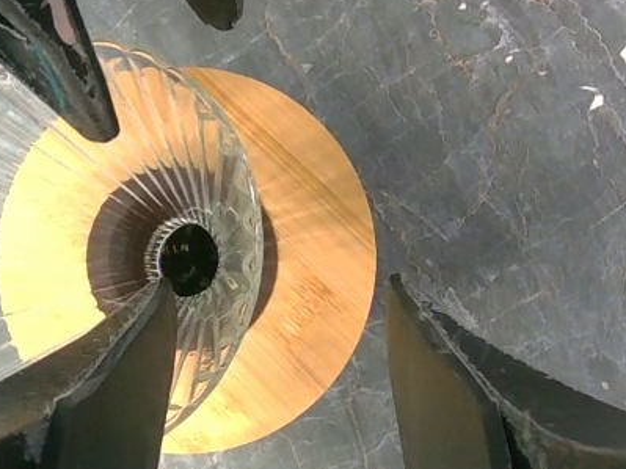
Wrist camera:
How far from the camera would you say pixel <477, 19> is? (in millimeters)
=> 303 millimeters
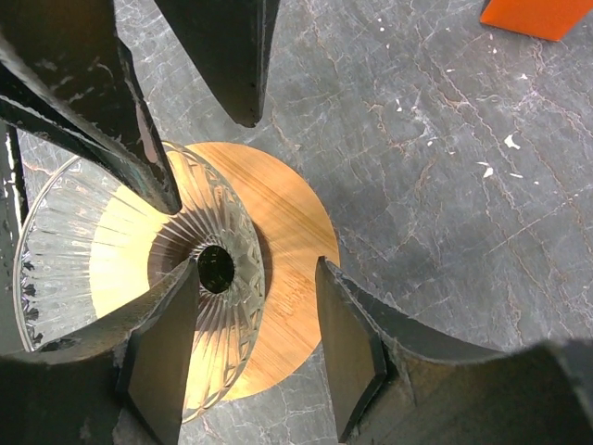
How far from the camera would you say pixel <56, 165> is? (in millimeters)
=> 293 millimeters
